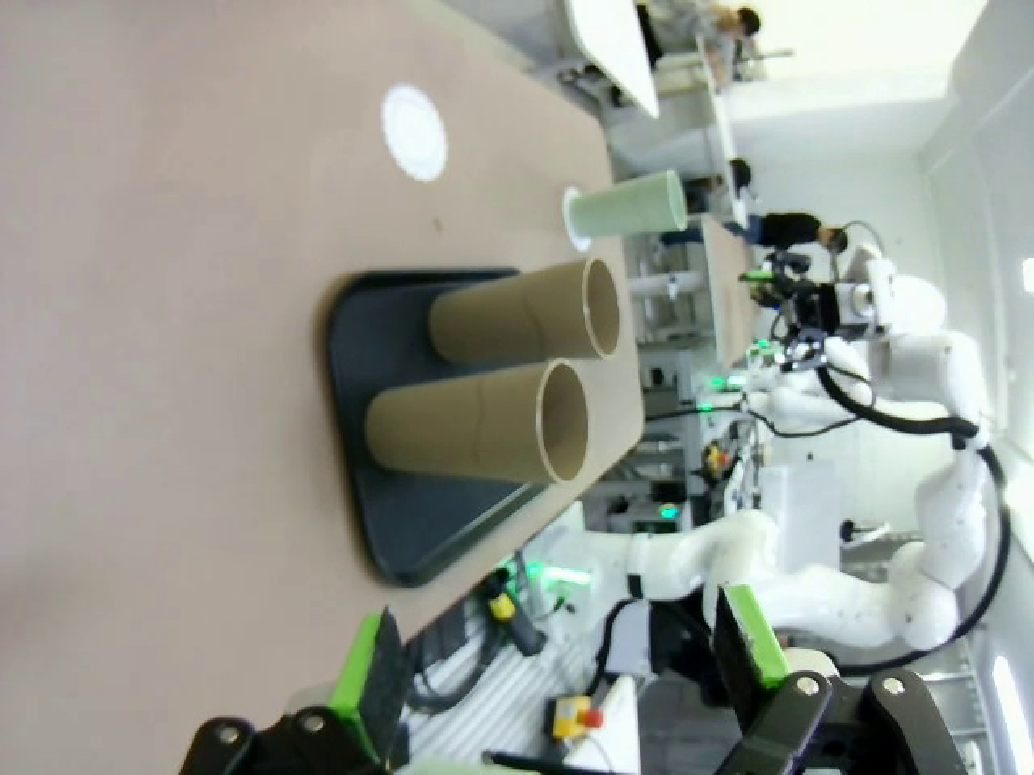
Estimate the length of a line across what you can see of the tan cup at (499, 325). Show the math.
Physical size ≈ 16.8 cm
Endpoints: (432, 337), (618, 304)
Size in the image = √((618 - 432)² + (337 - 304)²) = 189 px
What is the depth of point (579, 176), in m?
0.884
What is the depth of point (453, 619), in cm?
74.7
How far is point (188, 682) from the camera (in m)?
0.291
